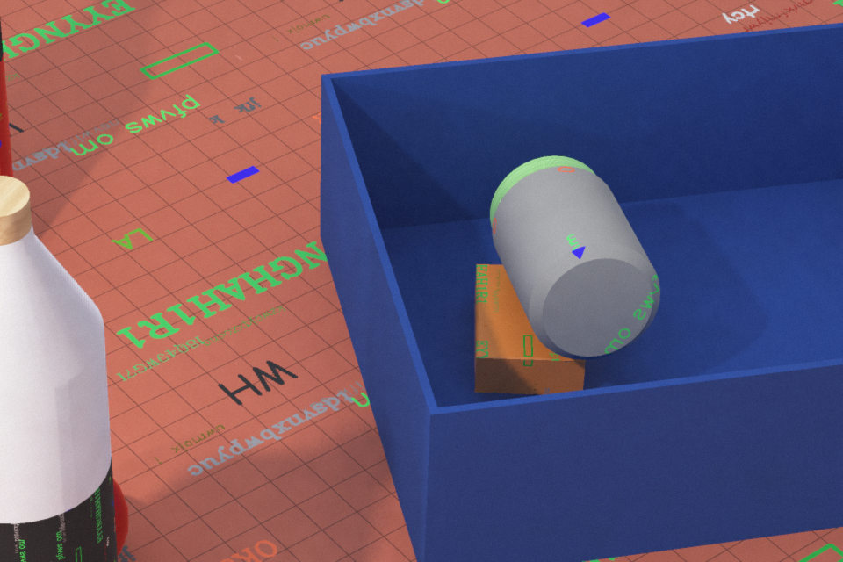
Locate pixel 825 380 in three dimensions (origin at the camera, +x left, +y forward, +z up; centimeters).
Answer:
(-20.9, 143.2, -5.2)

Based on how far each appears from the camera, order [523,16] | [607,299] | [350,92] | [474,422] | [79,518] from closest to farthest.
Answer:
[79,518] < [474,422] < [607,299] < [350,92] < [523,16]

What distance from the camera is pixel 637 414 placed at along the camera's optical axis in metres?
1.418

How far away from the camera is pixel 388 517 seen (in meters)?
1.502

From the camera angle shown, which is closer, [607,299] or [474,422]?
[474,422]

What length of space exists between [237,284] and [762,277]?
1.036 ft

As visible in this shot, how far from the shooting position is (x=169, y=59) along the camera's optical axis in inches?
72.02

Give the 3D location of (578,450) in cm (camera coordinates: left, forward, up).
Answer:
(-8.1, 142.6, -8.8)

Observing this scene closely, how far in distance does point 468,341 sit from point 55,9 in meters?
0.436

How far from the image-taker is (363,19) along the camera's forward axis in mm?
1872

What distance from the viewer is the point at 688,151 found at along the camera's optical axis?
1.703m

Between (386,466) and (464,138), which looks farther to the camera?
(464,138)

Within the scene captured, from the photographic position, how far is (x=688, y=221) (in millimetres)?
1706

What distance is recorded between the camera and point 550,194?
1.552m

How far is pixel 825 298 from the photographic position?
165.3cm

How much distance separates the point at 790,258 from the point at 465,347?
0.218 metres

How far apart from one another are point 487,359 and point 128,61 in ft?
1.311
